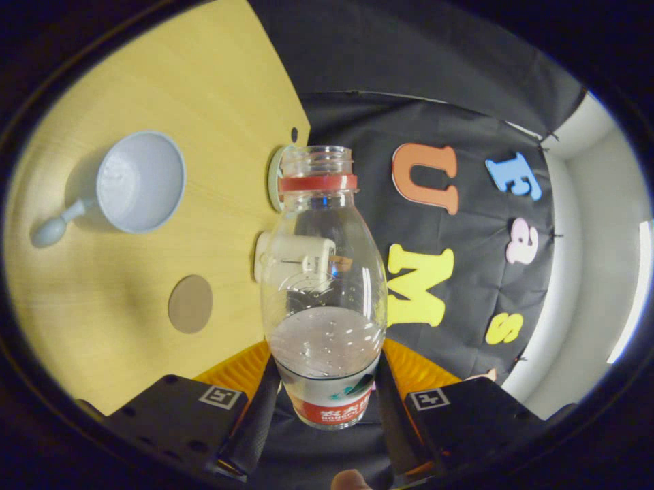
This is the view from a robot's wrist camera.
Q1. How much is the distance from the round brown coaster near (x=190, y=304) to the bottle near (x=323, y=286)? Roughly is fine.
A1. 360 mm

Q2. Looking at this photo, what's the depth of the bottle near (x=323, y=286)? Roughly is fine.
A2. 88 mm

Q3. Is the surface at (x=146, y=270) or is the round brown coaster near (x=190, y=304) the farther one from the camera?
A3. the round brown coaster near (x=190, y=304)

Q4. Distance from camera: which is greater, the surface at (x=321, y=375) or the surface at (x=465, y=357)?
A4. the surface at (x=465, y=357)

Q5. closer to camera: the surface at (x=143, y=242) or the surface at (x=276, y=342)?
A5. the surface at (x=276, y=342)

Q6. What's the depth to the surface at (x=356, y=399)? Roughly is fine.
A6. 101 mm

Q7. Checking: how far is the surface at (x=236, y=271) from my camera right now? Roughly is fine.
A7. 484 mm

Q8. Estimate the true distance between the surface at (x=146, y=270) and the surface at (x=143, y=242). Roughly is fine.
A8. 47 mm

